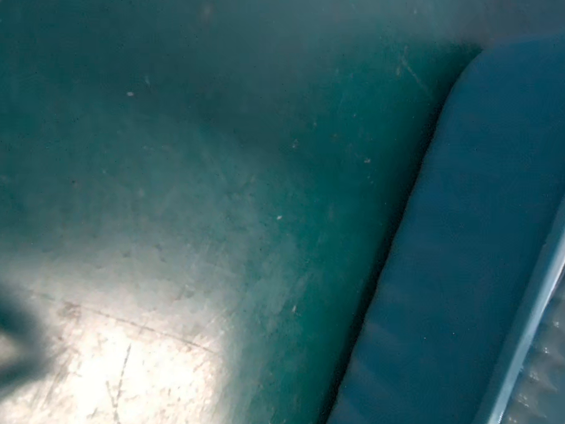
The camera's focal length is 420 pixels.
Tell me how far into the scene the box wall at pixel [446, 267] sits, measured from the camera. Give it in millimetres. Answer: about 140 millimetres
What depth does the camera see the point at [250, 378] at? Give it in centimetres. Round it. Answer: about 15 centimetres
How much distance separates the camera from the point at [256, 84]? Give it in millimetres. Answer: about 118 millimetres
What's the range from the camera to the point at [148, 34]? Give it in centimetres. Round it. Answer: about 10 centimetres
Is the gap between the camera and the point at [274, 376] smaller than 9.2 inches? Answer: yep
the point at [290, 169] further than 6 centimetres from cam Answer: yep
